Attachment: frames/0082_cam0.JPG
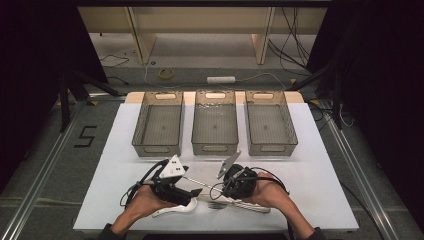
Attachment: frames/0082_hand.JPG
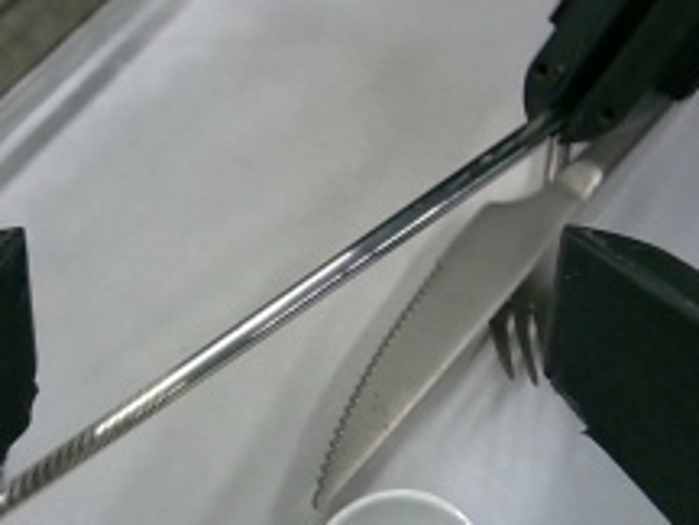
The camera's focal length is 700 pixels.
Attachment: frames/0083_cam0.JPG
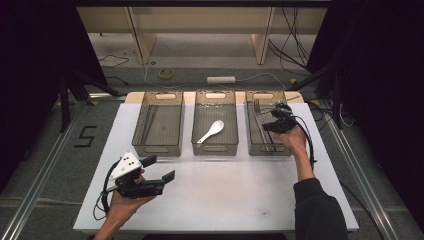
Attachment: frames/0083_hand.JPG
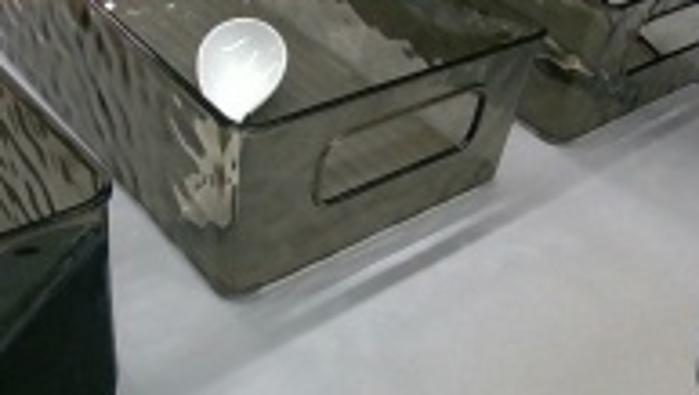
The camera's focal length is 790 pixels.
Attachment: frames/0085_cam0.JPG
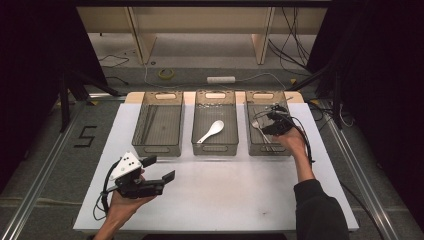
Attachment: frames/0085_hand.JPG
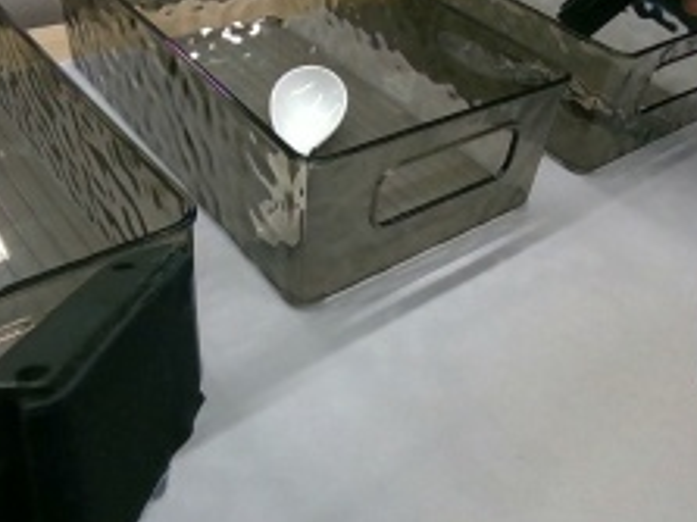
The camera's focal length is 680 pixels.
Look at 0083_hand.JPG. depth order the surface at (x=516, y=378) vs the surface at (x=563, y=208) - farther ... the surface at (x=563, y=208)
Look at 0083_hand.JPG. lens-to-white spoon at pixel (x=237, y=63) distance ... 14.8 in
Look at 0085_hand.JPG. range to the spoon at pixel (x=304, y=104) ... 14.8 in
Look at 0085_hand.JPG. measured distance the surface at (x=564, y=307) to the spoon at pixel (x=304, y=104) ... 7.0 in
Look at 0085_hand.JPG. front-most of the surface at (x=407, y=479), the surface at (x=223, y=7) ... the surface at (x=407, y=479)
